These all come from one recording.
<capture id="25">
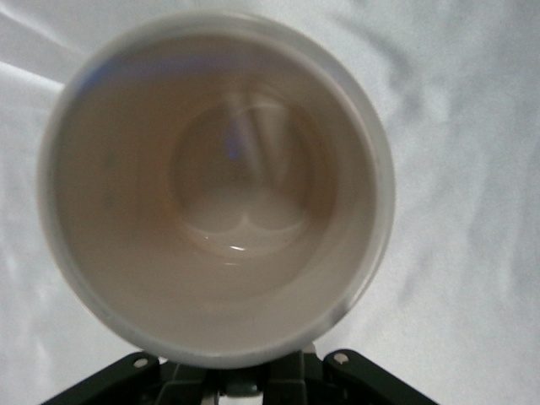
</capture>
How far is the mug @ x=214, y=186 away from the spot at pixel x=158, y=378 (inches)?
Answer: 3.6 in.
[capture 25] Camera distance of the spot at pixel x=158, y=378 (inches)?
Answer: 4.3 in.
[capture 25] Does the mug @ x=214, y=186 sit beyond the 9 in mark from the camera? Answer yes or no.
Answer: No.
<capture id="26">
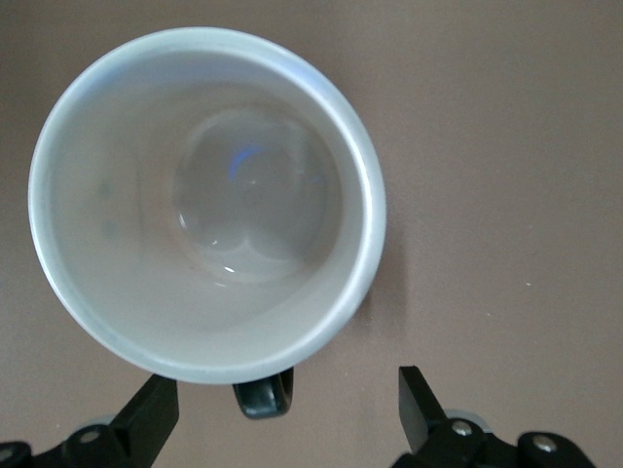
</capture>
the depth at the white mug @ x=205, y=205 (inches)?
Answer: 7.3 in.
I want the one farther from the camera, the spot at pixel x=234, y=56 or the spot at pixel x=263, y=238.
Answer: The spot at pixel x=263, y=238.
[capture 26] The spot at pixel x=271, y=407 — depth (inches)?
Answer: 5.0 in.
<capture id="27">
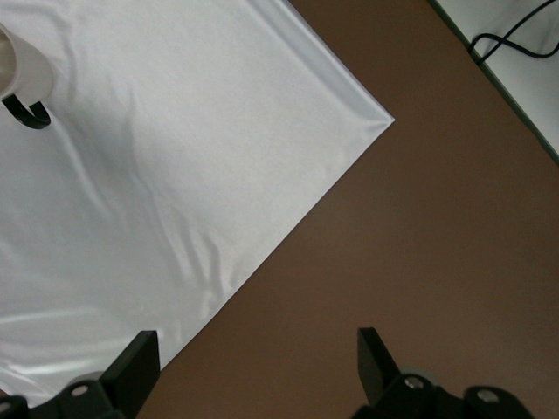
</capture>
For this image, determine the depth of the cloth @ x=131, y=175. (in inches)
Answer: 19.1 in.
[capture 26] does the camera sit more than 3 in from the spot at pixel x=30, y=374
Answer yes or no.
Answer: Yes.
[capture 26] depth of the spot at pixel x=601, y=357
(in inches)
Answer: 8.0 in.
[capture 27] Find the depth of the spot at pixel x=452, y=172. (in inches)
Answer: 22.4 in.
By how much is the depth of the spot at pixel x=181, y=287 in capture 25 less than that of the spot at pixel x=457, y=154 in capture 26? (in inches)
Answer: 2.5 in.
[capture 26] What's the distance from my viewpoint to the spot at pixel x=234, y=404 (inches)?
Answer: 8.0 in.
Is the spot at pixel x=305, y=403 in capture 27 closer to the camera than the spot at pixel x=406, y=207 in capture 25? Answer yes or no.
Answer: No.
